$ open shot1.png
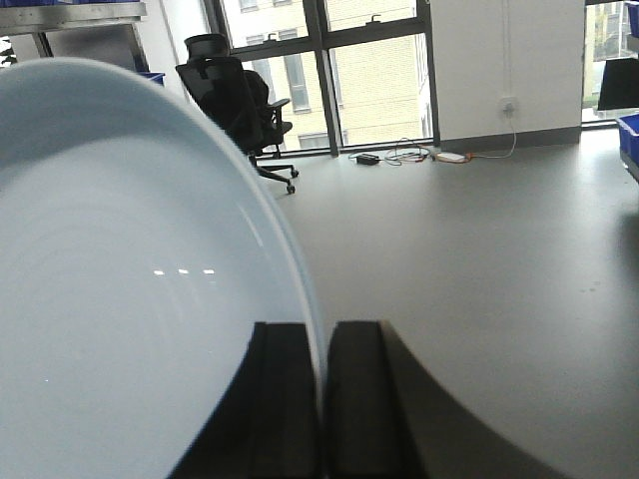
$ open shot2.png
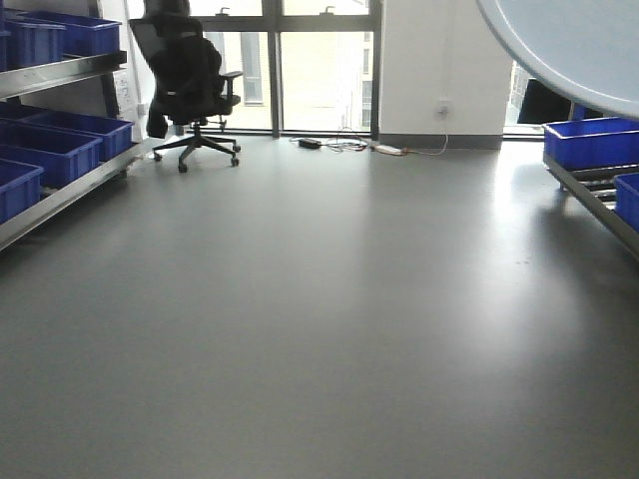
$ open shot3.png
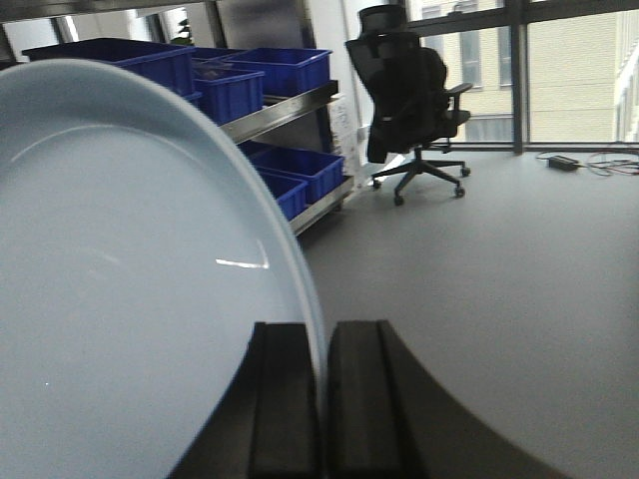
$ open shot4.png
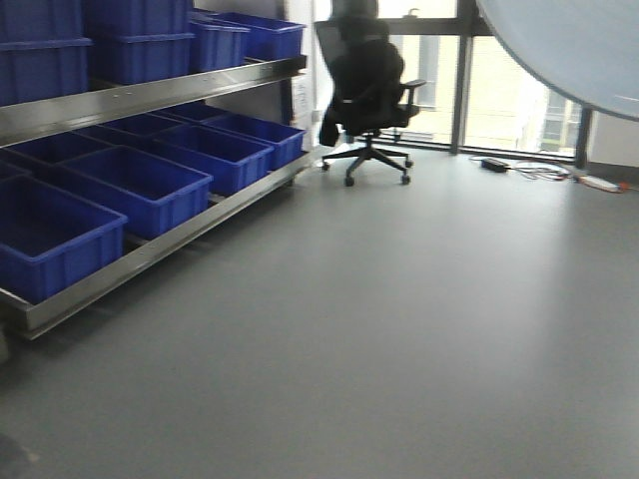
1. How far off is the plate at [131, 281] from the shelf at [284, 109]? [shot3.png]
Around 2341 mm.
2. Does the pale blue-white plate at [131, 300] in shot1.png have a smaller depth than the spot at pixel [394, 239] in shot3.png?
Yes.
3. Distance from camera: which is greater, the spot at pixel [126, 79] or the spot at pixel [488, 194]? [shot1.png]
The spot at pixel [488, 194].
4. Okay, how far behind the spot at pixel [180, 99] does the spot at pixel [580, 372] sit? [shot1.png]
Around 1327 mm.
